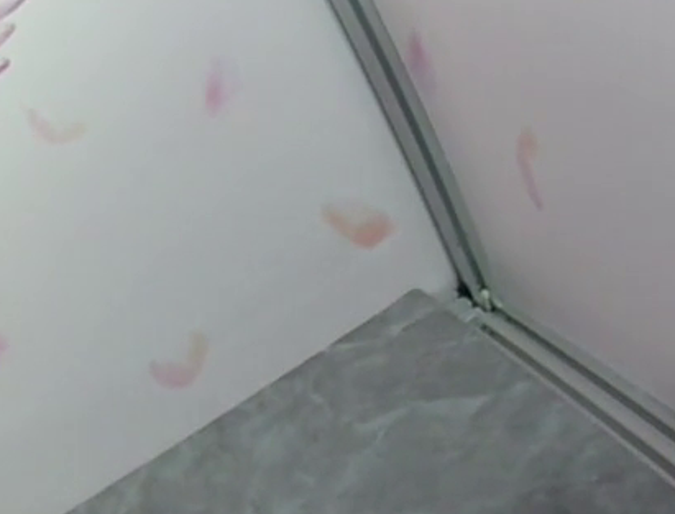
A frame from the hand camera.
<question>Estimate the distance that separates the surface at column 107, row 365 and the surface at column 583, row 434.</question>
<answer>18in</answer>
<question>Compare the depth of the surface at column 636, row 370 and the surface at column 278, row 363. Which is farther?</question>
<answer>the surface at column 278, row 363</answer>
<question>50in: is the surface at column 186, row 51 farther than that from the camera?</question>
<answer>no</answer>
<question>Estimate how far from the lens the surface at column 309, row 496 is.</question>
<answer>21in</answer>
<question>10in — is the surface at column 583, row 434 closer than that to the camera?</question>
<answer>no</answer>
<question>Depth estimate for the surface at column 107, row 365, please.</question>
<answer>26in</answer>
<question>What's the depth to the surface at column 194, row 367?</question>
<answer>27in</answer>
